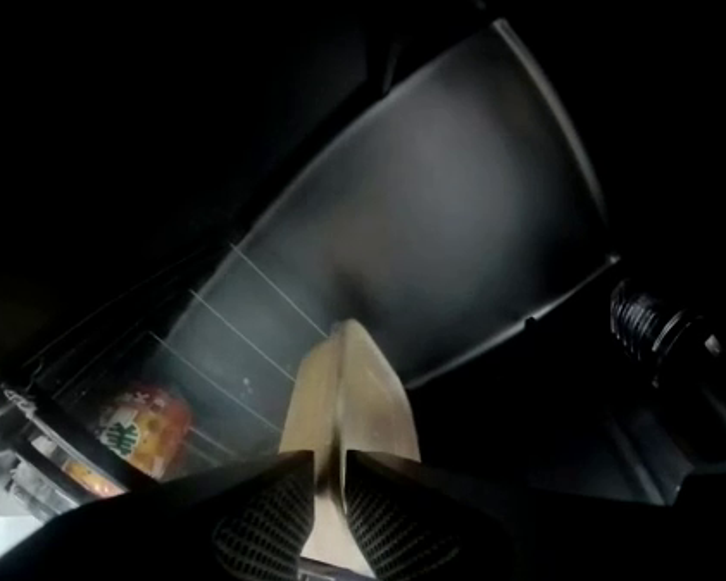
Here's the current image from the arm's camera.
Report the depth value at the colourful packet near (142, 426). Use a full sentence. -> The distance between the lens and the colourful packet near (142, 426) is 149 mm.
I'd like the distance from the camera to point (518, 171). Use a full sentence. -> From where the picture was taken, point (518, 171) is about 259 mm away.
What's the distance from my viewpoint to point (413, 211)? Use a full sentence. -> Seen from the camera, point (413, 211) lies at a depth of 279 mm.
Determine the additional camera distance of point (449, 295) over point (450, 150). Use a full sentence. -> Relative to point (450, 150), point (449, 295) is further back by 55 mm.
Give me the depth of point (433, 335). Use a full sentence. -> Looking through the camera, point (433, 335) is about 330 mm away.
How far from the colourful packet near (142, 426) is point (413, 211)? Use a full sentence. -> The distance separating point (413, 211) and the colourful packet near (142, 426) is roughly 327 mm.
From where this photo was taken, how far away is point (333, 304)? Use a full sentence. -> Point (333, 304) lies at roughly 315 mm from the camera.
